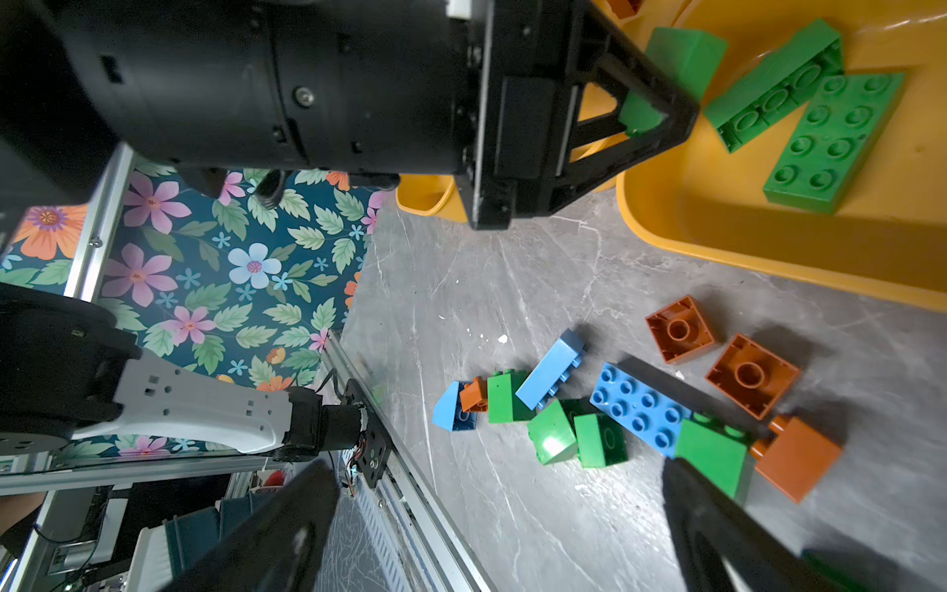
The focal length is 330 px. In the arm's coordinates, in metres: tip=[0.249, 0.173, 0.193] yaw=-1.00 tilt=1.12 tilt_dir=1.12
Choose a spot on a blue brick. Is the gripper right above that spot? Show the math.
Blue brick: pixel (649, 414)
Spot straight below the gripper: (701, 453)
Offset right in the image: about -0.021 m
Offset up in the image: about 0.022 m
Image right, in the arm's axes = (cos(yaw), sin(yaw)) = (cos(-1.00), sin(-1.00)) = (0.540, -0.841)
Image up, in the arm's axes = (-sin(yaw), cos(yaw)) = (0.841, 0.540)
Move = offset right * image right + offset up * image up = -0.021 * (0.540, -0.841) + 0.022 * (0.841, 0.540) = (0.007, 0.030) m
Goal = tip + move = (0.249, 0.173) + (0.007, 0.030) = (0.256, 0.203) m
Distance to move = sqrt(0.007^2 + 0.030^2) = 0.031 m
Lined up (within 0.02 m)? 0.031 >= 0.02, so no
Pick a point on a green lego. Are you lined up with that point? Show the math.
Green lego: pixel (850, 109)
Spot straight below the gripper: (701, 453)
Offset right in the image: about 0.117 m
Offset up in the image: about 0.156 m
Image right, in the arm's axes = (cos(yaw), sin(yaw)) = (cos(-1.00), sin(-1.00)) = (0.540, -0.841)
Image up, in the arm's axes = (-sin(yaw), cos(yaw)) = (0.841, 0.540)
Move = offset right * image right + offset up * image up = 0.117 * (0.540, -0.841) + 0.156 * (0.841, 0.540) = (0.194, -0.014) m
Goal = tip + move = (0.249, 0.173) + (0.194, -0.014) = (0.443, 0.159) m
Distance to move = sqrt(0.194^2 + (-0.014)^2) = 0.195 m
Lined up (within 0.02 m)? 0.195 >= 0.02, so no
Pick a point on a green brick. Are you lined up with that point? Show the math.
Green brick: pixel (600, 434)
Spot straight below the gripper: (701, 453)
Offset right in the image: about -0.051 m
Offset up in the image: about 0.010 m
Image right, in the arm's axes = (cos(yaw), sin(yaw)) = (cos(-1.00), sin(-1.00)) = (0.540, -0.841)
Image up, in the arm's axes = (-sin(yaw), cos(yaw)) = (0.841, 0.540)
Move = offset right * image right + offset up * image up = -0.051 * (0.540, -0.841) + 0.010 * (0.841, 0.540) = (-0.019, 0.048) m
Goal = tip + move = (0.249, 0.173) + (-0.019, 0.048) = (0.230, 0.221) m
Distance to move = sqrt((-0.019)^2 + 0.048^2) = 0.052 m
Lined up (within 0.02 m)? 0.052 >= 0.02, so no
